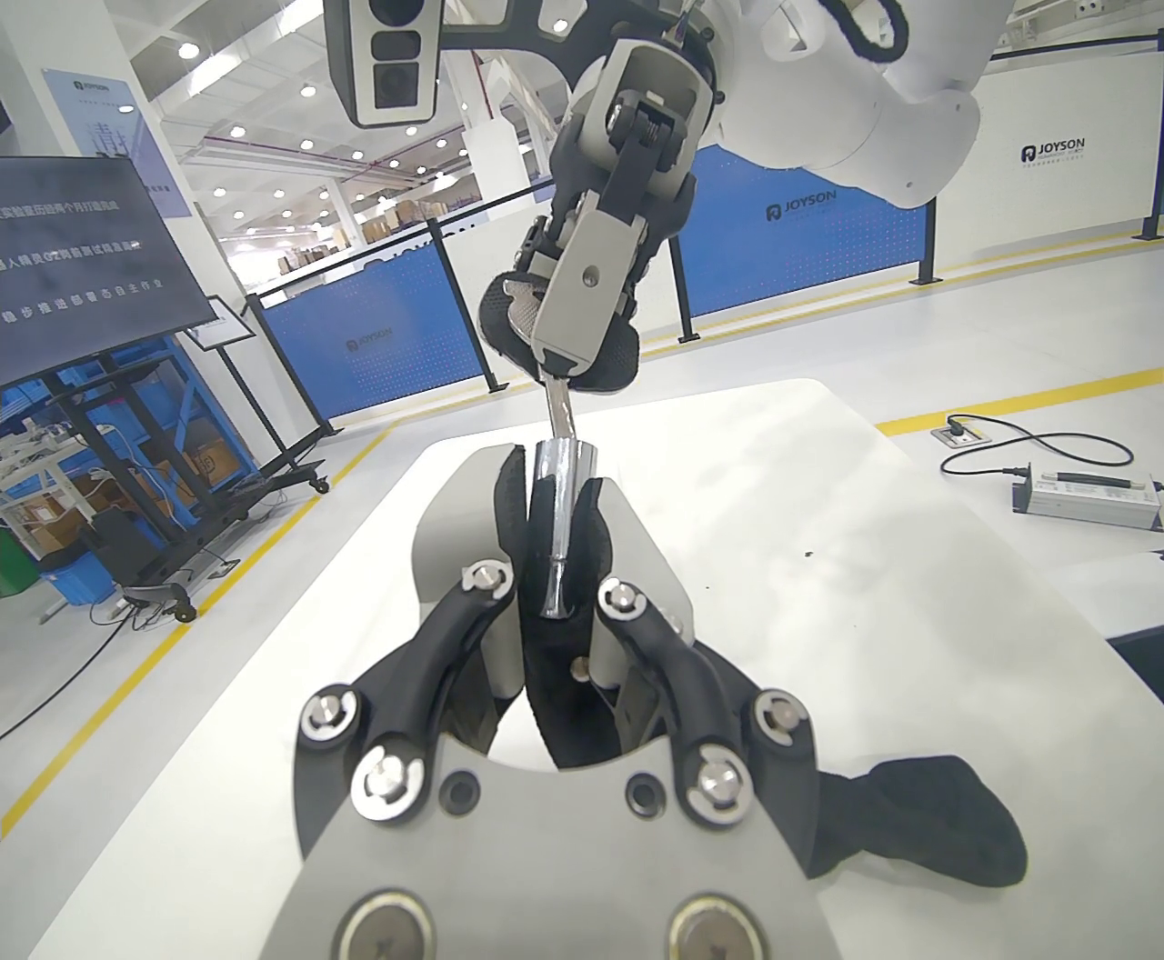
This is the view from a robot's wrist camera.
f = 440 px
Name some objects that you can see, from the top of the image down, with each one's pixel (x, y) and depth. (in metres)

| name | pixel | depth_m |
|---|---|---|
| cardboard box | [408, 212] | 4.226 |
| cardboard box | [377, 228] | 4.173 |
| blue barrier panel | [751, 233] | 2.517 |
| blue barrier panel | [393, 329] | 3.115 |
| black sign stand | [287, 457] | 3.022 |
| cardboard box | [215, 461] | 2.637 |
| cardboard box | [103, 495] | 2.011 |

